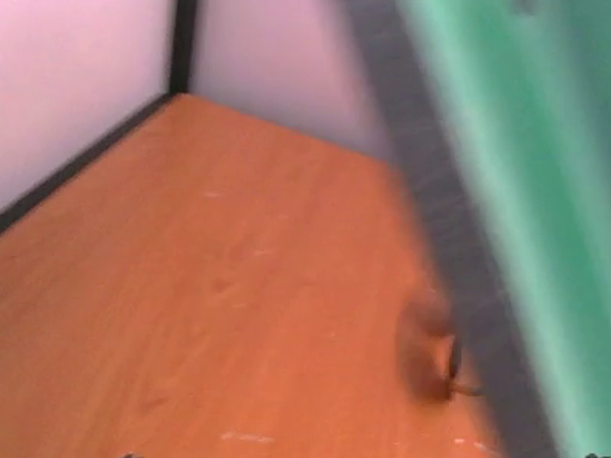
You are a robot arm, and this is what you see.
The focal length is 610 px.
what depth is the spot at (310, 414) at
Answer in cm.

The z-distance from the camera to the spot at (310, 414) is 46.4 centimeters.

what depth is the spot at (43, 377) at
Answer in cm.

The z-distance from the camera to the spot at (43, 377) is 44.4 centimeters.

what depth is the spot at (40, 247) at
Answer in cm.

The z-distance from the camera to the spot at (40, 247) is 55.4 centimeters.

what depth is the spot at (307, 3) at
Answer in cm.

The z-distance from the camera to the spot at (307, 3) is 80.7 centimeters.

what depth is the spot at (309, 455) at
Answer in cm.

The z-distance from the camera to the spot at (309, 455) is 43.4 centimeters.

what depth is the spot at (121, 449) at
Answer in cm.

The z-distance from the camera to the spot at (121, 449) is 41.0 centimeters.

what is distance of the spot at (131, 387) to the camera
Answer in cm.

From the look of it, the spot at (131, 387) is 45.2 centimeters from the camera.

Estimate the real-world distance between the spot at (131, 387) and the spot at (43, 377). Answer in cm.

The 3D distance between the spot at (131, 387) and the spot at (43, 377) comes to 6.1 centimeters.

